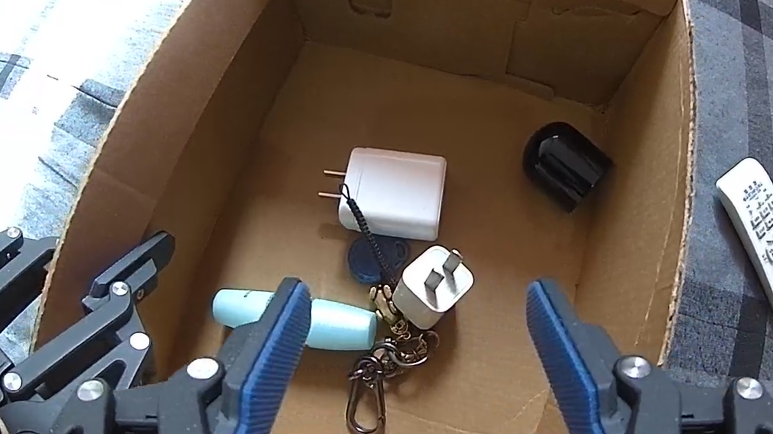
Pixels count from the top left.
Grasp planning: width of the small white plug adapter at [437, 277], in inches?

roughly 1.1 inches

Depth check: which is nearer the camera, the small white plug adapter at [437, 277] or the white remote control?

the small white plug adapter

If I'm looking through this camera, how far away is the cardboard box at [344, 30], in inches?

roughly 10.1 inches

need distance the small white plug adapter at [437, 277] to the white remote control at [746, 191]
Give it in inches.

roughly 8.3 inches

